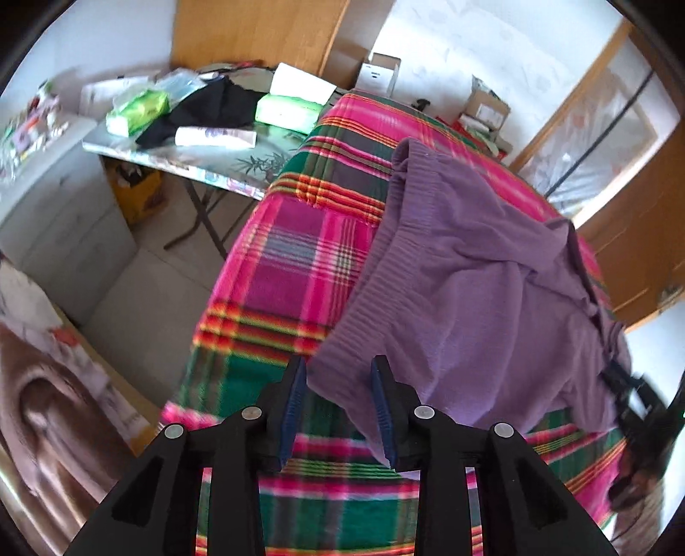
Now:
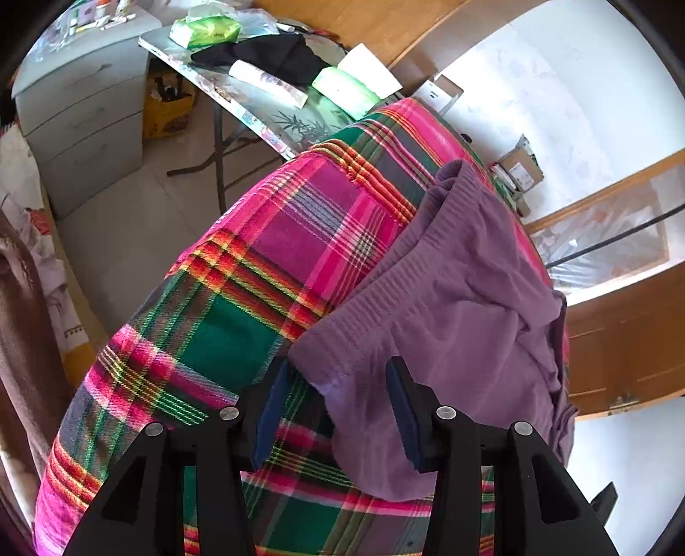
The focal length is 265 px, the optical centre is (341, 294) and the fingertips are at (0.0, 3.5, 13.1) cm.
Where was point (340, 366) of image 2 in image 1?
[348, 380]
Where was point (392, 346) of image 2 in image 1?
[395, 346]
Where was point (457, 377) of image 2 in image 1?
[471, 349]
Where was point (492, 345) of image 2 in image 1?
[500, 304]
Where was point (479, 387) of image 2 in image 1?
[499, 348]
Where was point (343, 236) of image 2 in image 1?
[321, 261]
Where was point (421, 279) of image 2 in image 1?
[406, 271]
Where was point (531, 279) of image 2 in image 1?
[521, 222]
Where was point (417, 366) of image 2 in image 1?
[424, 355]
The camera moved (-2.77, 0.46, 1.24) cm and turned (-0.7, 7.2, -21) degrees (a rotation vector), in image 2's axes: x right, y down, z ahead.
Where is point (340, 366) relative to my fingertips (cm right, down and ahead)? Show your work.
Match in image 1: (348, 380)
Lens distortion: small
Corrected for the turn = (348, 380) rotated by (0.7, -7.2, 21) degrees = (284, 368)
Parallax in x = 284 - 340 = -56 px
Pixels from centre = 284 - 341 = -57 px
Depth = (focal length × move right - pixels from centre × move ahead) / parallax = (265 × (-2.77) - (-57) × 1.24) / (-56) = (-734.05 - (-70.68)) / (-56) = -663.37 / (-56) = 11.8 cm
Right of the camera = (x - centre x) × depth / focal length = (340 - 341) × 11.8 / 265 = 0.0 cm
Down from the camera = (y - centre y) × depth / focal length = (366 - 294) × 11.8 / 265 = 3.2 cm
Offset = (right, down, depth) - fingertips = (0.0, 3.2, 11.8) - (0.0, 3.5, 13.1) = (0.0, -0.3, -1.3) cm
If I closed now, would that point be between the fingertips? yes
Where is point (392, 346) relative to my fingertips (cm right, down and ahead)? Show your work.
Match in image 1: (395, 346)
Lens distortion: small
Corrected for the turn = (395, 346) rotated by (0.7, -7.2, 21) degrees = (340, 352)
Parallax in x = 340 - 392 = -52 px
Pixels from centre = 340 - 341 = -1 px
Depth = (focal length × move right - pixels from centre × move ahead) / parallax = (265 × (-2.77) - (-1) × 1.24) / (-52) = (-734.05 - (-1.24)) / (-52) = -732.81 / (-52) = 14.1 cm
Right of the camera = (x - centre x) × depth / focal length = (392 - 341) × 14.1 / 265 = 2.7 cm
Down from the camera = (y - centre y) × depth / focal length = (346 - 294) × 14.1 / 265 = 2.8 cm
Offset = (right, down, depth) - fingertips = (2.7, 2.8, 14.1) - (0.0, 3.5, 13.1) = (2.7, -0.7, 1.0) cm
If I closed now, would that point be between the fingertips? maybe
